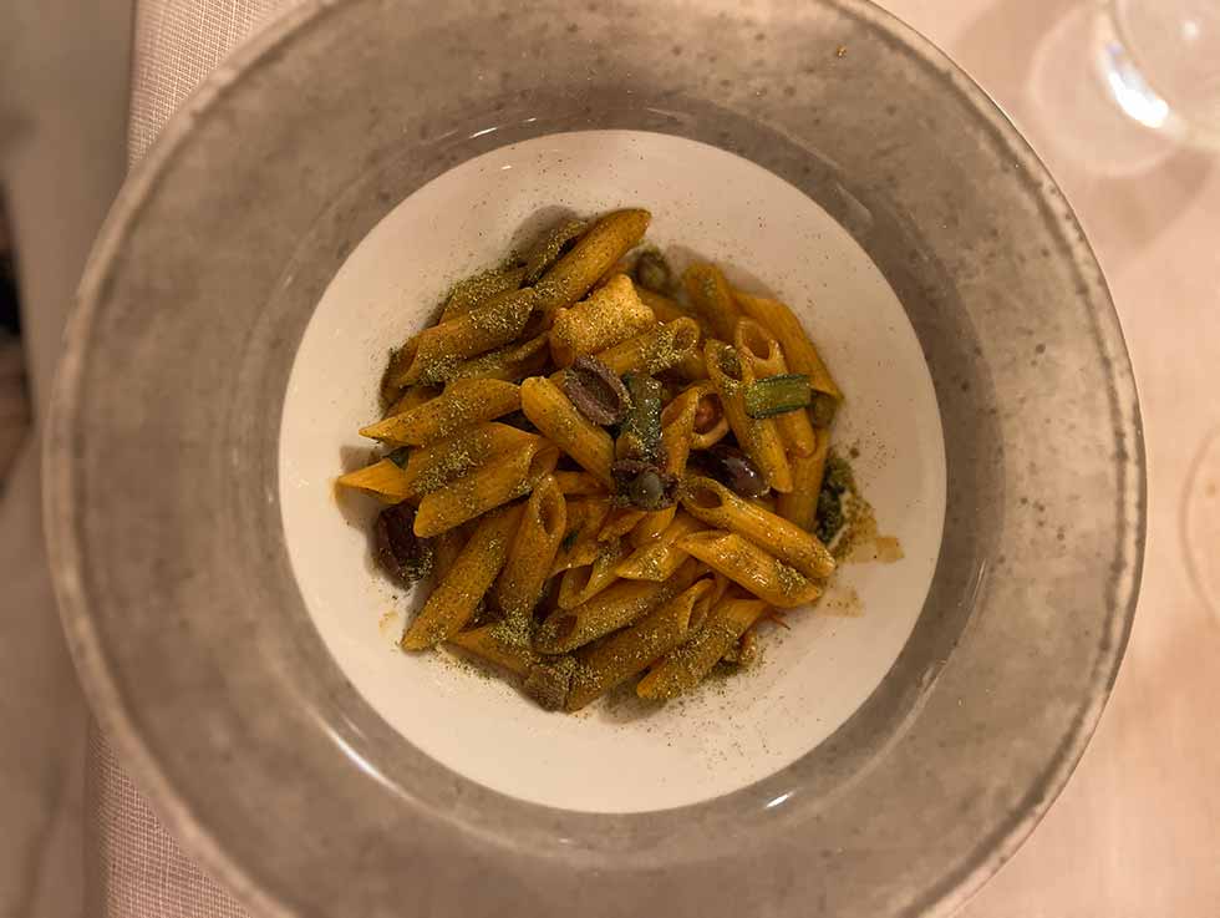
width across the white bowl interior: 182 mm
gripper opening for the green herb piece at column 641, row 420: 10 mm
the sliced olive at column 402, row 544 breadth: 14 mm
